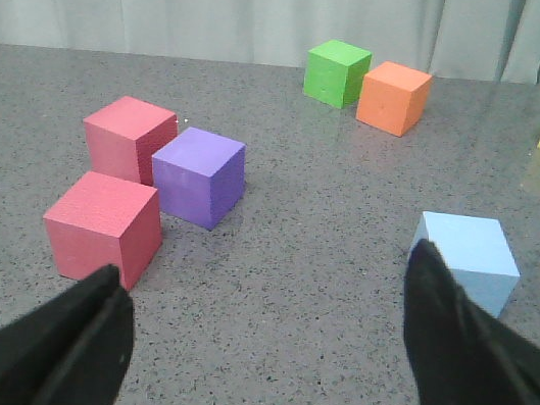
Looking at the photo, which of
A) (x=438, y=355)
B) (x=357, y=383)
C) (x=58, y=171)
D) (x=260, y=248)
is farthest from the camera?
(x=58, y=171)

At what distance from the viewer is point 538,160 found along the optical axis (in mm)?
570

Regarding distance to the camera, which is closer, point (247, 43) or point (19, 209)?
point (19, 209)

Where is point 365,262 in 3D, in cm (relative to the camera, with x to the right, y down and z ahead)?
(8.2, 5.2, 42.9)

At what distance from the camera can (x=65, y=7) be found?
0.70 meters

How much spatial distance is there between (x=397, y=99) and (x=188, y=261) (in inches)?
12.24

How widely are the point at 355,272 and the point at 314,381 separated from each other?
10.8 cm

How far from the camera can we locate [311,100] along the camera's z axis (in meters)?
0.65

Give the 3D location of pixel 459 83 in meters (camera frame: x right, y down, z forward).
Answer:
(0.276, -0.173, 0.722)

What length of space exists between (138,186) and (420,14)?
0.49 m

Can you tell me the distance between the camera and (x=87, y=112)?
597mm

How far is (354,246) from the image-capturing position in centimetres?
44.3

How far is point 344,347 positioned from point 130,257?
0.17 m

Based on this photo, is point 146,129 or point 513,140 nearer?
point 146,129

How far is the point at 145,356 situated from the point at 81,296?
278 millimetres

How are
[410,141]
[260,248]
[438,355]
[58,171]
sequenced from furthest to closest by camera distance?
[410,141] → [58,171] → [260,248] → [438,355]

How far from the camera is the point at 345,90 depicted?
2.047ft

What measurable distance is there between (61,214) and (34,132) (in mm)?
238

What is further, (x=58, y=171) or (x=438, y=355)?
(x=58, y=171)

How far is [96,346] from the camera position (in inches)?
3.61

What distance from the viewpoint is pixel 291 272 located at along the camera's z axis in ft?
1.36

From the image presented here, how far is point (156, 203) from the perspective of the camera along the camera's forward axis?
1.314 ft

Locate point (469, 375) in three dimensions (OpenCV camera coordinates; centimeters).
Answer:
(3.4, 3.0, 8.7)
